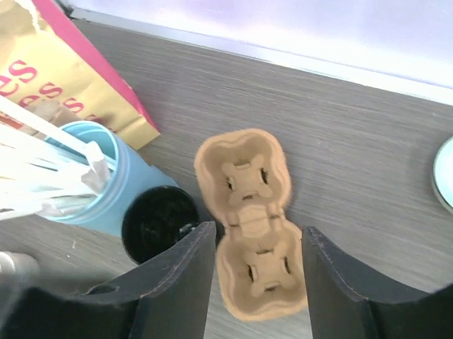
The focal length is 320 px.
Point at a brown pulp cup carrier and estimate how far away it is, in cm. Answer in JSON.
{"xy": [242, 173], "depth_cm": 41.1}
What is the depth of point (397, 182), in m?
0.414
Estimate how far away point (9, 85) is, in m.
0.300
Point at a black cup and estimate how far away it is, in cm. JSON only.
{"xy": [162, 216], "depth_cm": 37.5}
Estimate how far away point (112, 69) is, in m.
0.434
